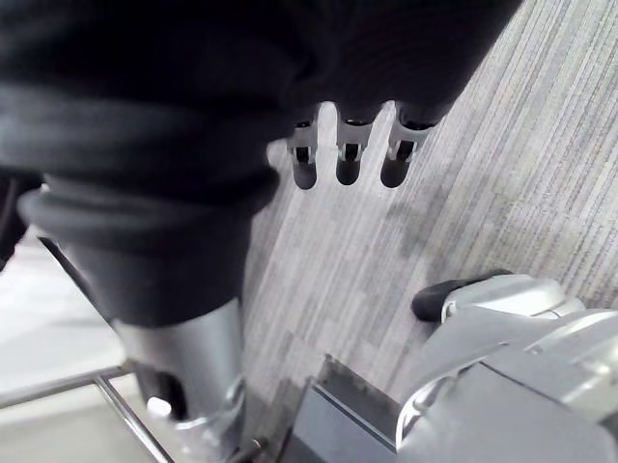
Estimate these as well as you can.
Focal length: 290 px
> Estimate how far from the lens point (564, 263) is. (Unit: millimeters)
491 mm
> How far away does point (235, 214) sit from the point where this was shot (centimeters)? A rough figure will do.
6 cm
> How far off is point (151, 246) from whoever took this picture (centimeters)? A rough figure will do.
6 cm
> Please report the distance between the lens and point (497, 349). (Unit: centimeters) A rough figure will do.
19 cm
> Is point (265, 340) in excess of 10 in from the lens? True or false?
true
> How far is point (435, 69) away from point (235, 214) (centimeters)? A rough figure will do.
6 cm
